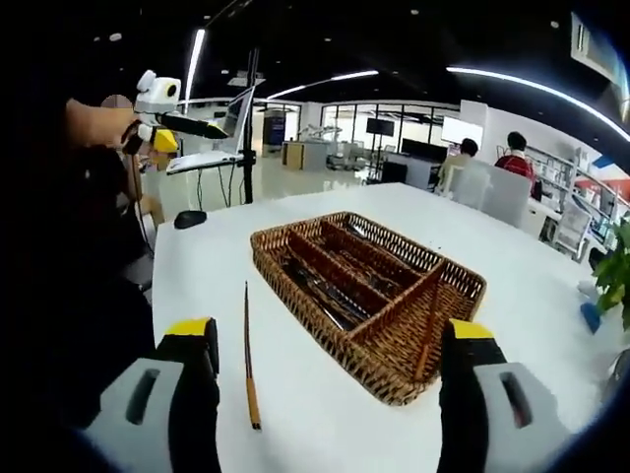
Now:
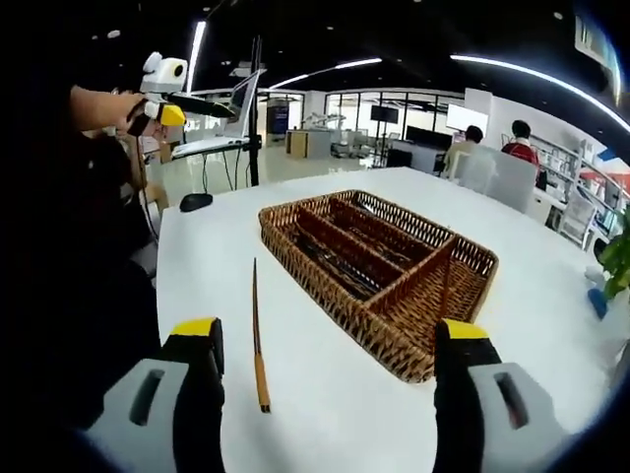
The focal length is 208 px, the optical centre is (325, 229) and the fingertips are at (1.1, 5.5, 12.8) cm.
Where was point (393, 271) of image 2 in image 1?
[379, 300]
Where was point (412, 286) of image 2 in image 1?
[399, 312]
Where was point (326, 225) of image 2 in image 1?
[316, 250]
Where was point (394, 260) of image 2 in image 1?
[381, 288]
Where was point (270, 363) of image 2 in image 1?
[260, 385]
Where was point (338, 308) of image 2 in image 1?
[324, 335]
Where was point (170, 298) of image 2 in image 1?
[165, 312]
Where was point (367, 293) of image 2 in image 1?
[354, 319]
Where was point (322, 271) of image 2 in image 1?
[309, 300]
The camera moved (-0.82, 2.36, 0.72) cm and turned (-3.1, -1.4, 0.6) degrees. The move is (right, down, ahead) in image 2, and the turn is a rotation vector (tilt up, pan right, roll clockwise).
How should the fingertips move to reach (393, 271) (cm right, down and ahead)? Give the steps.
Match in image 1: (379, 300)
Lens distortion: too large to triangulate
Depth ≈ 24.6 cm
Right of the camera ≈ 8.5 cm
Down from the camera ≈ 5.2 cm
Offset = (right, down, depth) - fingertips = (8.5, 5.2, 24.6) - (1.1, 5.5, 12.8) = (7.4, -0.3, 11.8) cm
Between the fingers? no
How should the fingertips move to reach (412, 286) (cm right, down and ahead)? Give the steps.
Match in image 1: (399, 312)
Lens distortion: too large to triangulate
Depth ≈ 25.7 cm
Right of the camera ≈ 11.9 cm
Down from the camera ≈ 7.7 cm
Offset = (right, down, depth) - fingertips = (11.9, 7.7, 25.7) - (1.1, 5.5, 12.8) = (10.8, 2.2, 12.9) cm
Between the fingers? no
